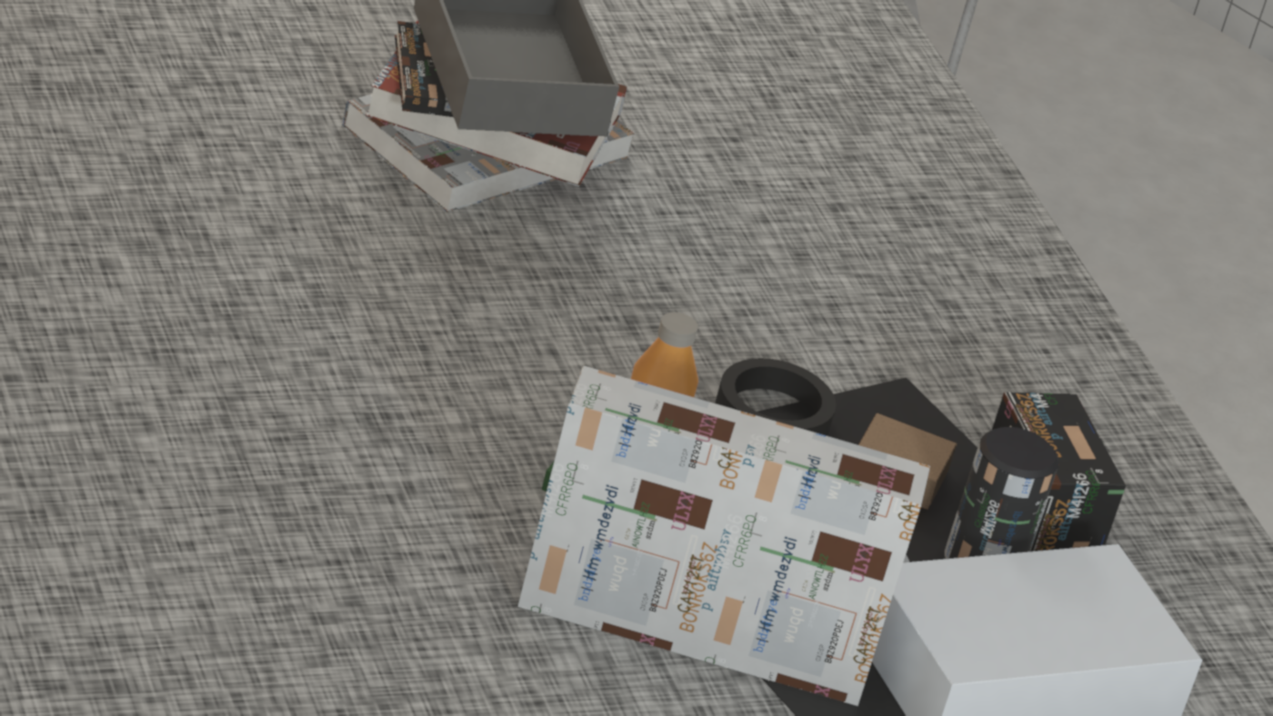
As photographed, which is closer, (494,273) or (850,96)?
(494,273)

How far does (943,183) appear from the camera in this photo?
3.899 m

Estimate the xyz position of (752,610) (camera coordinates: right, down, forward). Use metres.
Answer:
(0.089, 0.194, 3.197)

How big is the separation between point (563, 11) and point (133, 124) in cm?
41.7

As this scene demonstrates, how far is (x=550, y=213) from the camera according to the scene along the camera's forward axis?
12.178ft

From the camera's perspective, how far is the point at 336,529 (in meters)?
3.272

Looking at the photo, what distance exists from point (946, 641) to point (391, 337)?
0.587 meters

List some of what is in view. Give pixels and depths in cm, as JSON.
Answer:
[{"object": "box", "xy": [1033, 638], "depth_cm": 323.0}, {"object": "bin", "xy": [520, 65], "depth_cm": 375.6}]

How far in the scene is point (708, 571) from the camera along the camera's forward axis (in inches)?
125.41

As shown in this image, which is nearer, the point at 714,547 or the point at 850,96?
the point at 714,547

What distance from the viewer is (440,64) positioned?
12.178 feet

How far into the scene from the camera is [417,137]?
3.718 meters

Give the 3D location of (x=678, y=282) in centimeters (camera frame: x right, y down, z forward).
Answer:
(3.7, -6.7, 366.6)

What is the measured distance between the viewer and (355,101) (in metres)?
3.746

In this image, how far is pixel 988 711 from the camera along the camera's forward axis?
3.195 meters

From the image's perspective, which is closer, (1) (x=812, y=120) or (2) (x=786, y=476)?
(2) (x=786, y=476)

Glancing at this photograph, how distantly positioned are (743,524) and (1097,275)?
86.70 inches

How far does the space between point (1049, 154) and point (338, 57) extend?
1.853 metres
